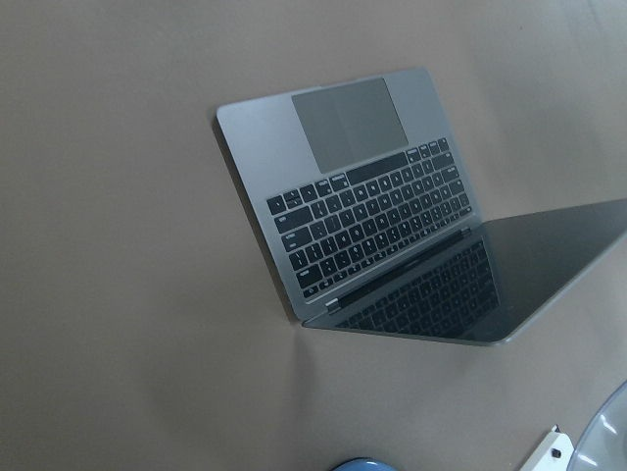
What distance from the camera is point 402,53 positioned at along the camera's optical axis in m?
0.567

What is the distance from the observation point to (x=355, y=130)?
492 mm

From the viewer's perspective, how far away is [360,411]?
1.466 feet

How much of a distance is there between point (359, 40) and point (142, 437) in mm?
460

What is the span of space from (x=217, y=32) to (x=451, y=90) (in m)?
0.325

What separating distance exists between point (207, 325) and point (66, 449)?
0.129 metres

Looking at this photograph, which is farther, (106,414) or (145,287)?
(145,287)

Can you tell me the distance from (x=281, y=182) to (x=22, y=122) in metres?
0.211

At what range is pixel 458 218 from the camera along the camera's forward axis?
1.835 ft

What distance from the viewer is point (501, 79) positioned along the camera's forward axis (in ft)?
2.212

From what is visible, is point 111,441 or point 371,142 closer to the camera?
point 111,441

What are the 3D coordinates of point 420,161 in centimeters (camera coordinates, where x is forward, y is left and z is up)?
(53.9, -12.6, 9.1)

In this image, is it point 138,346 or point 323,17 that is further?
point 323,17

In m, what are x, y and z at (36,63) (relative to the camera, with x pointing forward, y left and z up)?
(0.344, 0.210, 0.132)

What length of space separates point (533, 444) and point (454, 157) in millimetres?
379

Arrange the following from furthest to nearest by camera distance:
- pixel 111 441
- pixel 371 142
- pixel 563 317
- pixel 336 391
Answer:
pixel 563 317
pixel 371 142
pixel 336 391
pixel 111 441

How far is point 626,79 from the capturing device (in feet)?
3.023

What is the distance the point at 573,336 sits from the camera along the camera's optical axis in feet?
2.192

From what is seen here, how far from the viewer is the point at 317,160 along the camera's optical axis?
45.8 cm

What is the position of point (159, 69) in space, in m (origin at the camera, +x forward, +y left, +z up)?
(0.394, 0.134, 0.146)

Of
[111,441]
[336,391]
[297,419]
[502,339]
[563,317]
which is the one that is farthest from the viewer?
[563,317]

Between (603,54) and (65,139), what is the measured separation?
38.19 inches

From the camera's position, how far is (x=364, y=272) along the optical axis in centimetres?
46.7
